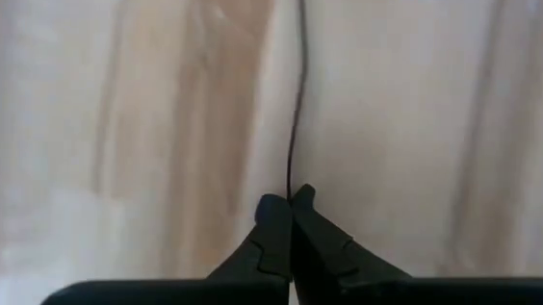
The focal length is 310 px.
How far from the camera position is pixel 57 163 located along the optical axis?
12.7 cm

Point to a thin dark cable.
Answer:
[298,102]

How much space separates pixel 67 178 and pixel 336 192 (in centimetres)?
11.4

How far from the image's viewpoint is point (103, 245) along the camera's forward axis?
13.0 cm

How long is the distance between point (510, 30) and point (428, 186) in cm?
6.7

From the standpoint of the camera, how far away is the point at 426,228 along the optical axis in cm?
13.3

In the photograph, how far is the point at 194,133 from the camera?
0.415ft

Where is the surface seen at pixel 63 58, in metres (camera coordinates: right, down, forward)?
(-0.083, -0.038, 0.121)

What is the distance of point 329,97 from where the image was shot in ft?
0.412

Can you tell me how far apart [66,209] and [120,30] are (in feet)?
0.258

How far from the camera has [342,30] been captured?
0.122 metres

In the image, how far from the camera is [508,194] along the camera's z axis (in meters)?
0.133

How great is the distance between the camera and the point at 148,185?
128 mm

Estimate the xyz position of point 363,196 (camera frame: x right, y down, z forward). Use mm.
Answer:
(38, 19, 131)

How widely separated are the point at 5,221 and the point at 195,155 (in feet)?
0.294
